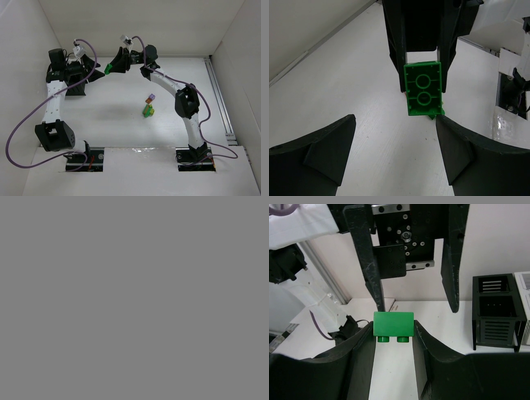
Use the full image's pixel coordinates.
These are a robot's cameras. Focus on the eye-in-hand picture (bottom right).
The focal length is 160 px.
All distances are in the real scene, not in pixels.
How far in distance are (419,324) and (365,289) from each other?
27.72 inches

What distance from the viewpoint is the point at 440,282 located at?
61.2 centimetres

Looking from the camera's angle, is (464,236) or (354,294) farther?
(354,294)

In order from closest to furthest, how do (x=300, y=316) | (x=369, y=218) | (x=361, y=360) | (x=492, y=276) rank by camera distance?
1. (x=361, y=360)
2. (x=369, y=218)
3. (x=492, y=276)
4. (x=300, y=316)

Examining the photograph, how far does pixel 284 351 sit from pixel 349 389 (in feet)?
2.769

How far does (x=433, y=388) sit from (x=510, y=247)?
53.2 cm

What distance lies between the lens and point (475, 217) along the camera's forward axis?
0.435 meters

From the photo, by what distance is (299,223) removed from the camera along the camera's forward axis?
0.281 meters

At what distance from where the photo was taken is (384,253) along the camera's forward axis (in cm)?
20.5

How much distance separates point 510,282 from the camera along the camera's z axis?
1.427ft

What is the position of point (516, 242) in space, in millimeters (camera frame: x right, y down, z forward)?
(322, -168, 442)

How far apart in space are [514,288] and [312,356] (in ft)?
2.413

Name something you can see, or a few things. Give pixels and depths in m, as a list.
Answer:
- brick (393, 325): 0.126 m

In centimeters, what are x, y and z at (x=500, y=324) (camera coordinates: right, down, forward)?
(23.5, 4.9, 37.4)

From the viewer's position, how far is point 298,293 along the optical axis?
15.67 inches

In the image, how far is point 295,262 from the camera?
0.376 metres

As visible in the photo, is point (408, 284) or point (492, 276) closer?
point (492, 276)

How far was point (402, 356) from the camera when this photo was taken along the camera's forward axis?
1.695 feet
